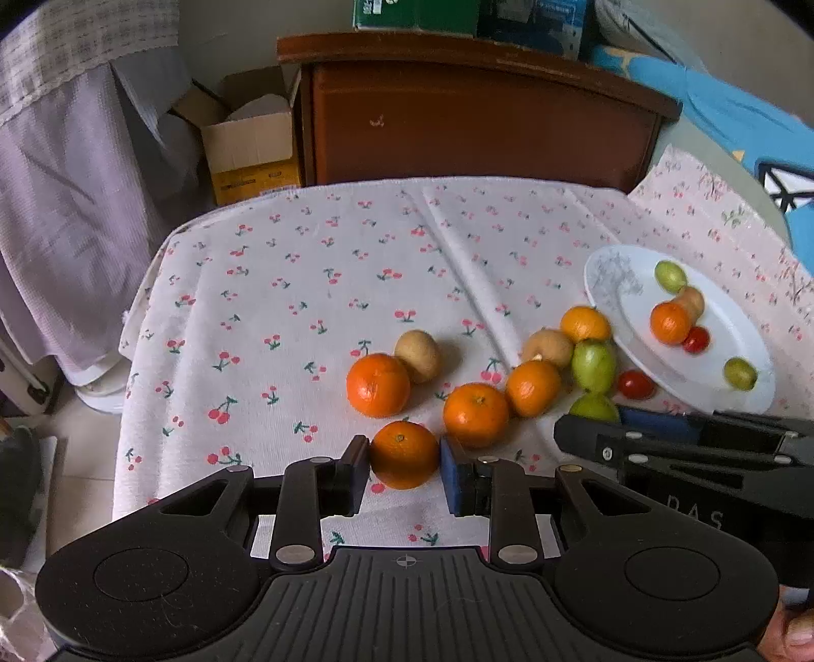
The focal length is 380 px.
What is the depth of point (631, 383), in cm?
20.6
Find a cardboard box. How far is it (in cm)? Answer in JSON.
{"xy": [248, 148], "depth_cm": 42.3}
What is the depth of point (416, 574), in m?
0.056
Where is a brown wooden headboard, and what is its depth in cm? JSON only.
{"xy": [477, 121], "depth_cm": 35.1}
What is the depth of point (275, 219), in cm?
32.3
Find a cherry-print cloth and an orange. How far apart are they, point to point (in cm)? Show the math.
Cherry-print cloth: at (331, 284), depth ≈ 26.8 cm
Orange: at (403, 453), depth ≈ 14.4 cm
Difference in the image plane ≈ 10.3 cm
Depth difference = 26.8 − 14.4 = 12.4 cm
Straight-line distance = √(difference in the image plane² + depth difference²) = √(10.3² + 12.4²) = 16.1 cm
